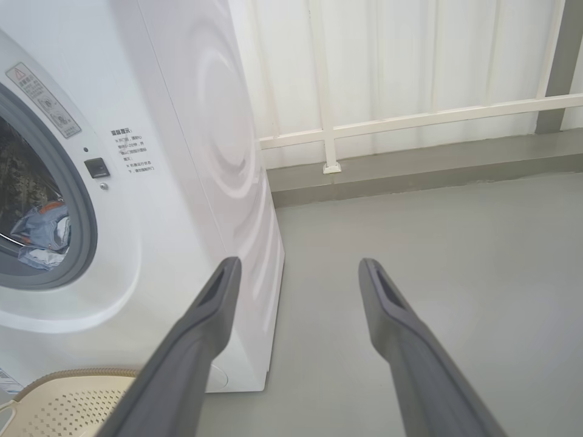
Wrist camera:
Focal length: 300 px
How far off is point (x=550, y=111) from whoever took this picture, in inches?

It's about 50.8 in away.

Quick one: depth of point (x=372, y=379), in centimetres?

55.3 cm.

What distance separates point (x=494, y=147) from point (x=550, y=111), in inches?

My estimate is 12.5 in.

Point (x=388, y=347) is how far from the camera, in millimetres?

Looks like 84 mm.

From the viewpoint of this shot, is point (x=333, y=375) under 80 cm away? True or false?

true

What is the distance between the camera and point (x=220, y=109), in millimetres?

Somewhere near 494 mm.

